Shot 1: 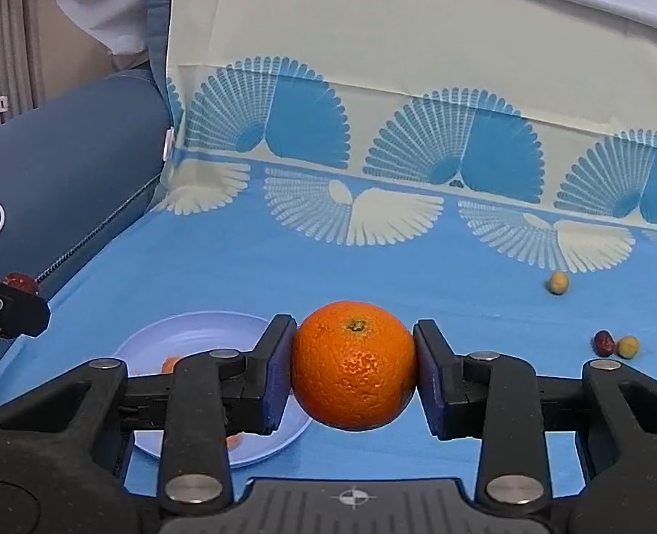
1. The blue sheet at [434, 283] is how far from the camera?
Looking through the camera, the blue sheet at [434, 283] is about 675 mm away.
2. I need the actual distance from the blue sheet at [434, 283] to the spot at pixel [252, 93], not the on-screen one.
The straight-line distance between the blue sheet at [434, 283] and the spot at pixel [252, 93] is 413 mm.
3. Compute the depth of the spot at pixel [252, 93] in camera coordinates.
Looking through the camera, the spot at pixel [252, 93] is about 821 mm away.
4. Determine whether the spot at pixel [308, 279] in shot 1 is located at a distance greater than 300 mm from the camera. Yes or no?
yes
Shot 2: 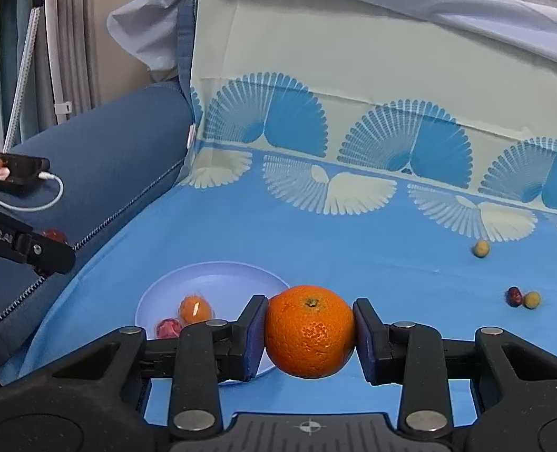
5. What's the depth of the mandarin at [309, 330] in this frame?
The image puts the mandarin at [309, 330] at a depth of 123 mm.
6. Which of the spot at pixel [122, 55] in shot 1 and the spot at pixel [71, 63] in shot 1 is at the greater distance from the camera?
Comparing the spot at pixel [71, 63] in shot 1 and the spot at pixel [122, 55] in shot 1, the more distant object is the spot at pixel [71, 63] in shot 1.
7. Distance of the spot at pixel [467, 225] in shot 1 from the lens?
In camera coordinates, the spot at pixel [467, 225] in shot 1 has a depth of 784 mm.
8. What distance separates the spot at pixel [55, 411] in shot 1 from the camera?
The camera is separated from the spot at pixel [55, 411] in shot 1 by 83 mm.
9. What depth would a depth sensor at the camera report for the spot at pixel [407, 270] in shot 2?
Seen from the camera, the spot at pixel [407, 270] in shot 2 lies at a depth of 578 mm.
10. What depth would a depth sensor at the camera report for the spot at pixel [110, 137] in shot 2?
From the lens, the spot at pixel [110, 137] in shot 2 is about 623 mm away.
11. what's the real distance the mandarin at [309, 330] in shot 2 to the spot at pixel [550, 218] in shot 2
The Euclidean distance from the mandarin at [309, 330] in shot 2 to the spot at pixel [550, 218] in shot 2 measures 799 mm.
